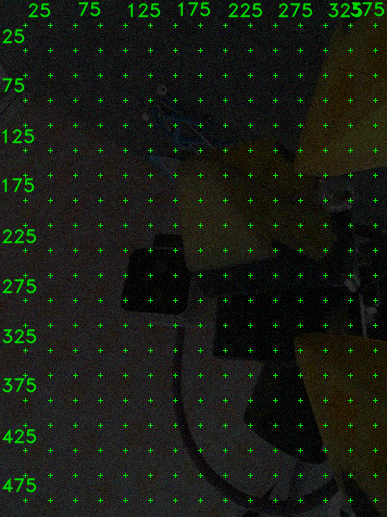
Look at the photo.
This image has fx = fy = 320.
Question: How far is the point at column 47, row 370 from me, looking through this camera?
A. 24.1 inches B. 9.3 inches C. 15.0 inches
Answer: A.

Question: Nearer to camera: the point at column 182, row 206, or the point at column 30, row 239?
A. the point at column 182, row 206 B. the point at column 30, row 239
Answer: A.

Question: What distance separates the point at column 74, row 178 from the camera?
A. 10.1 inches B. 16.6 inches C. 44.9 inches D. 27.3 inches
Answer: D.

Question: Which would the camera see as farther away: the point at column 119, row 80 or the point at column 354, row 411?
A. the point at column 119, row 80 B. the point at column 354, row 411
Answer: A.

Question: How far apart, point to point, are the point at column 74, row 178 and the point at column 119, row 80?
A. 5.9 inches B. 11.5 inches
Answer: B.

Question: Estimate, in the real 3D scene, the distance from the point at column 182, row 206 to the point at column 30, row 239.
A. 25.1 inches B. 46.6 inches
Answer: A.

